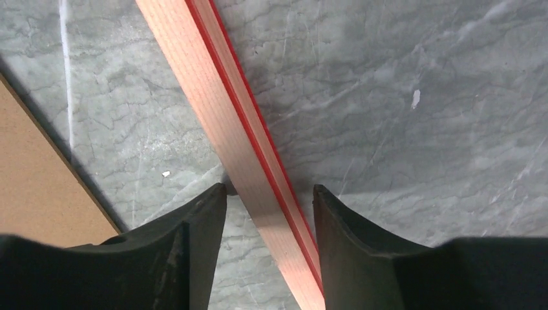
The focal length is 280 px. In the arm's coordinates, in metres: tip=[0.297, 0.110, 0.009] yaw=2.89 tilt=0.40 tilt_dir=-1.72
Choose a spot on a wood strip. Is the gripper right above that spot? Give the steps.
Wood strip: at (185, 25)
Spot straight below the gripper: (268, 188)
Gap right in the image ~ -0.025 m
Gap up in the image ~ 0.080 m
Image right, in the arm's axes = (cos(yaw), sin(yaw)) = (cos(2.89), sin(2.89)) = (-0.969, 0.249)
Image up, in the arm's axes = (-sin(yaw), cos(yaw)) = (-0.249, -0.969)
Move = gap right * image right + gap up * image up = -0.025 * (-0.969, 0.249) + 0.080 * (-0.249, -0.969) = (0.004, -0.084) m
New position = tip + move = (0.297, 0.110) + (0.004, -0.084) = (0.301, 0.026) m
Length of the move = sqrt(0.004**2 + (-0.084)**2) = 0.084 m
Lined up (within 0.02 m)? 0.084 >= 0.02, so no
